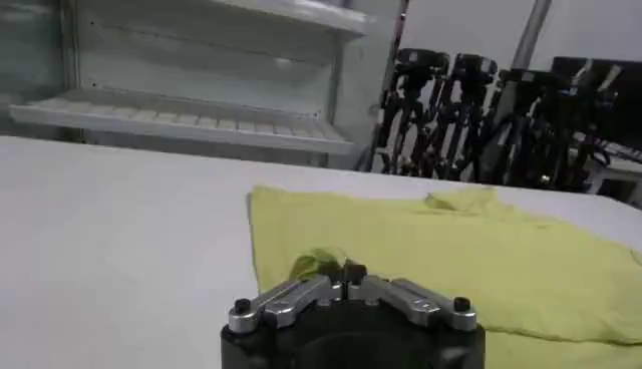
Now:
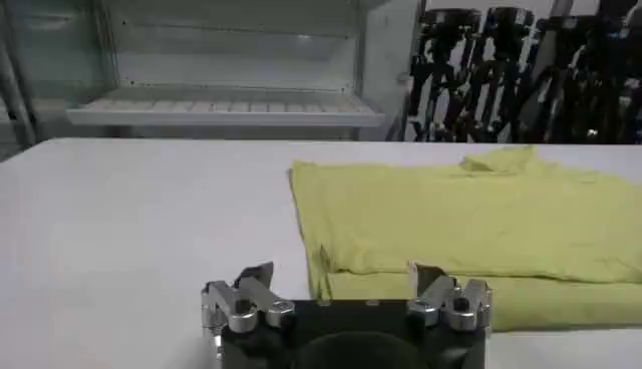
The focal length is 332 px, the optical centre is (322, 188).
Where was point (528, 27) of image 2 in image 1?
[491, 76]
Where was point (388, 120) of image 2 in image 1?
[357, 150]
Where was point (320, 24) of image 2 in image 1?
[298, 49]
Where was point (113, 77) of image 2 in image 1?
[73, 77]
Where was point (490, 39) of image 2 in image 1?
[457, 82]
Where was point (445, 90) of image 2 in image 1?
[414, 126]
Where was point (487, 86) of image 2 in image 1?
[453, 126]
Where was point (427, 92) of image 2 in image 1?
[397, 126]
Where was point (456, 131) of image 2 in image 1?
[422, 166]
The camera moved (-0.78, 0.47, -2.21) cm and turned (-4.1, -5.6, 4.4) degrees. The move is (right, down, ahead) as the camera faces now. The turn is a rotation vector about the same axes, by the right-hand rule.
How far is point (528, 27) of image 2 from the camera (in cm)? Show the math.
Match in image 1: (491, 76)
Lens distortion: small
With the camera's turn undone = (491, 76) rotated by (4.1, 5.6, -4.4) degrees = (529, 26)
Shift in x = 529 − 528 = 1 px, too small to triangulate
Estimated depth ≈ 118.7 cm
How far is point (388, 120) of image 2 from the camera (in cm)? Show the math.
Match in image 1: (357, 150)
Lens distortion: small
With the camera's turn undone = (357, 150) rotated by (4.1, 5.6, -4.4) degrees = (387, 121)
Shift in x = 387 − 388 = -1 px, too small to triangulate
Estimated depth ≈ 103.4 cm
